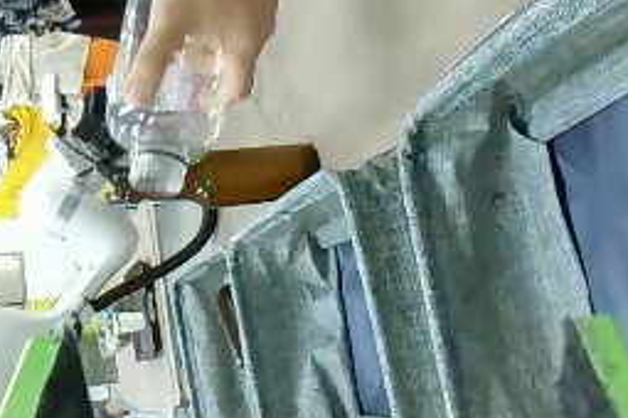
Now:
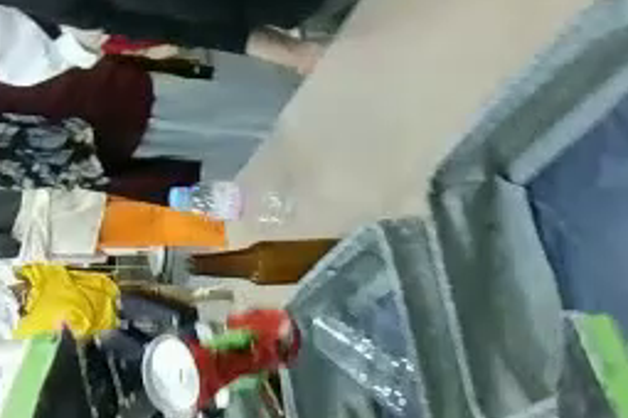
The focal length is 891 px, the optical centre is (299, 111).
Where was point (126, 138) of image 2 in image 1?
out of view
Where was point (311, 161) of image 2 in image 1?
[276, 35]
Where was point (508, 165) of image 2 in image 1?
[525, 112]
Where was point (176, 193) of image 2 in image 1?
hidden
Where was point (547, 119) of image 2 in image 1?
[586, 56]
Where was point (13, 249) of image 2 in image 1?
out of view
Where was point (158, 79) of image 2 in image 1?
out of view
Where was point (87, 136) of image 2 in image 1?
out of view
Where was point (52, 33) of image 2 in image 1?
out of view
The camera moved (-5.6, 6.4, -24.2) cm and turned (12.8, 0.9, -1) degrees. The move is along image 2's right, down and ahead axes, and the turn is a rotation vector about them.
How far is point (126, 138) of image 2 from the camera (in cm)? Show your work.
In image 1: out of view, so can't triangulate
Depth by eye ≈ 242.5 cm
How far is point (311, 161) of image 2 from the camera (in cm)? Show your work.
In image 1: (276, 35)
Lens distortion: small
Corrected for the turn = (276, 35) rotated by (-12.8, -0.9, 1) degrees = (261, 235)
Disparity in y = 235 - 161 = 74 px
Pixels from centre = 235 - 111 = 124 px
Depth = (focal length × move down - pixels from centre × move ahead) / disparity = (891 × 6.4 - 124 × (-24.2)) / 74 = (5702.4 - (-3000.8)) / 74 = 8703.2 / 74 = 117.6 cm
